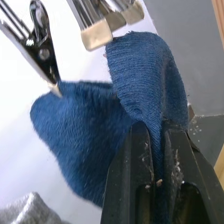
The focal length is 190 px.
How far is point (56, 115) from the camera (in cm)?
9.5
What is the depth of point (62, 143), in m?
0.095
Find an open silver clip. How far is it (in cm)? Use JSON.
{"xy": [97, 36], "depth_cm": 9.8}
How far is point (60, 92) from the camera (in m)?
0.096
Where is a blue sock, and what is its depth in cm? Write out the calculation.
Pixel: (77, 133)
Edges: (92, 201), (126, 35)
Apparent size = √((126 - 92)² + (201 - 35)²) = 169 px
Real size ≈ 9.2 cm
Distance from the camera = focal length × real size / apparent size = 190 × 9.2 / 169 = 10.3 cm
